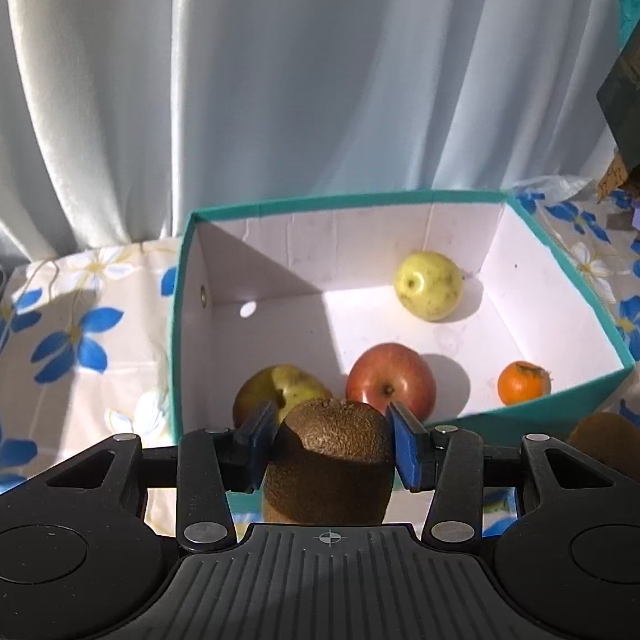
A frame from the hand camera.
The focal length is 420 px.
Query: If a tracker's offset is estimated x minus true x (rightward positive), and it put the estimate on the yellow pear at 428,284 when the truth was the brown kiwi at 608,439, is the offset negative or positive?
Result: Negative.
Query: With only the camera's flash as light, would the small orange fruit at 522,380 receive more flash light than the brown kiwi at 608,439?
Result: No.
Query: Reading the image line by line, starting at the top like a page of text, which of the yellow pear at 428,284 or the brown kiwi at 608,439 comes earlier?
Result: The yellow pear.
Query: If the picture were rotated 90 degrees to the left, would the yellow pear at 428,284 sit above or below the brown kiwi at 608,439?
Result: Below.
